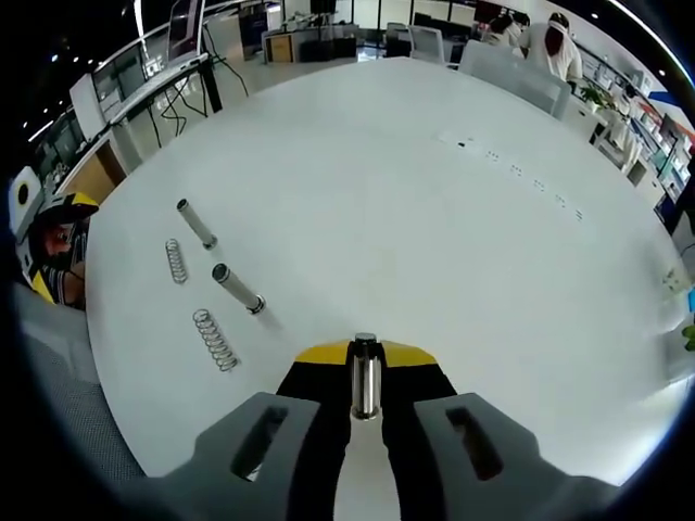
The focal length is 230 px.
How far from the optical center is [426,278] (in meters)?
0.181

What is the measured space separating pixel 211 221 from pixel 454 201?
271 millimetres

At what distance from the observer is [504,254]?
0.195 metres

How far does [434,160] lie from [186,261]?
326 mm

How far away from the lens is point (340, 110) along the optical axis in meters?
0.375

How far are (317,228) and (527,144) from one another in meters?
0.473

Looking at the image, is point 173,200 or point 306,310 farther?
point 173,200

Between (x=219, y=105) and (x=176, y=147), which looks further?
(x=219, y=105)

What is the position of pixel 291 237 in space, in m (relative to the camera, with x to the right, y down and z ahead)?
(-0.059, -0.013, 0.205)

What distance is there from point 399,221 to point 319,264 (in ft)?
0.280

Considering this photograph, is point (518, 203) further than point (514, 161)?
No

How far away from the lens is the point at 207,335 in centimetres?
14.6

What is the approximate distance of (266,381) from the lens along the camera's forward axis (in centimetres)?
13.2

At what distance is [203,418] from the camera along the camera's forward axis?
0.108 meters

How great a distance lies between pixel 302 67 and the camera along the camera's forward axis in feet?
9.119

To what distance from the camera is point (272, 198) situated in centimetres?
23.7

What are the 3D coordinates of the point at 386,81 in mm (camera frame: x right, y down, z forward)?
(76, -432, 469)

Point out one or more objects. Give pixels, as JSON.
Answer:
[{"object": "pin", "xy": [365, 380]}]
